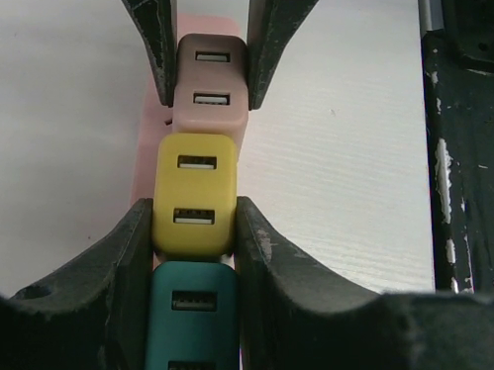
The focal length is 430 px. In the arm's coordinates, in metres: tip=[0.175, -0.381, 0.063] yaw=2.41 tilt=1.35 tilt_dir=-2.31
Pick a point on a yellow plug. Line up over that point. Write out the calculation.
Yellow plug: pixel (195, 196)
Where the gripper would land: (195, 206)
Error right in the picture ≈ 0.000 m
Error up in the picture ≈ -0.004 m
Picture right, in the arm's axes = (cos(yaw), sin(yaw)) = (cos(2.41), sin(2.41)) = (-0.744, 0.668)
Picture up, in the arm's axes = (-sin(yaw), cos(yaw)) = (-0.668, -0.744)
Move = error right * picture right + error up * picture up = 0.000 * (-0.744, 0.668) + (-0.004) * (-0.668, -0.744) = (0.003, 0.003) m
Target = tip + move = (0.175, -0.381) + (0.003, 0.003) = (0.178, -0.378) m
Distance to move = sqrt(0.003^2 + 0.003^2) = 0.004 m
Lined up to begin with (within 0.02 m)? 0.004 < 0.02, so yes
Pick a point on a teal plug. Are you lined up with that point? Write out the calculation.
Teal plug: pixel (192, 324)
Where the gripper would land: (195, 206)
Error right in the picture ≈ -0.001 m
Error up in the picture ≈ -0.040 m
Picture right, in the arm's axes = (cos(yaw), sin(yaw)) = (cos(2.41), sin(2.41)) = (-0.744, 0.668)
Picture up, in the arm's axes = (-sin(yaw), cos(yaw)) = (-0.668, -0.744)
Move = error right * picture right + error up * picture up = -0.001 * (-0.744, 0.668) + (-0.040) * (-0.668, -0.744) = (0.027, 0.029) m
Target = tip + move = (0.175, -0.381) + (0.027, 0.029) = (0.202, -0.352) m
Distance to move = sqrt(0.027^2 + 0.029^2) = 0.040 m
Lined up (within 0.02 m)? 0.040 >= 0.02, so no
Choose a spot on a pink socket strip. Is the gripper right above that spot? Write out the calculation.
Pink socket strip: pixel (210, 94)
Where the gripper would land: (195, 206)
Error right in the picture ≈ 0.005 m
Error up in the picture ≈ 0.032 m
Picture right, in the arm's axes = (cos(yaw), sin(yaw)) = (cos(2.41), sin(2.41)) = (-0.744, 0.668)
Picture up, in the arm's axes = (-sin(yaw), cos(yaw)) = (-0.668, -0.744)
Move = error right * picture right + error up * picture up = 0.005 * (-0.744, 0.668) + 0.032 * (-0.668, -0.744) = (-0.025, -0.020) m
Target = tip + move = (0.175, -0.381) + (-0.025, -0.020) = (0.150, -0.401) m
Distance to move = sqrt((-0.025)^2 + (-0.020)^2) = 0.032 m
Lined up (within 0.02 m)? 0.032 >= 0.02, so no
